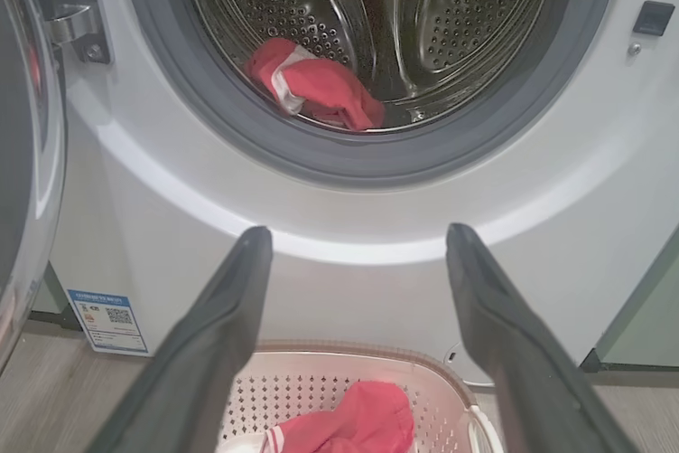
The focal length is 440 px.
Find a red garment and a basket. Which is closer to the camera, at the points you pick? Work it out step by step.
Red garment: at (321, 82), depth ≈ 43.0 cm
Basket: at (293, 381), depth ≈ 48.5 cm
Comparison: 43.0 < 48.5
Closer: red garment
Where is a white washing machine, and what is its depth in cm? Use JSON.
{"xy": [558, 139], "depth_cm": 37.2}
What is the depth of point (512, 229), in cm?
41.5
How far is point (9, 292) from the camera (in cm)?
19.4
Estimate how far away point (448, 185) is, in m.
0.41
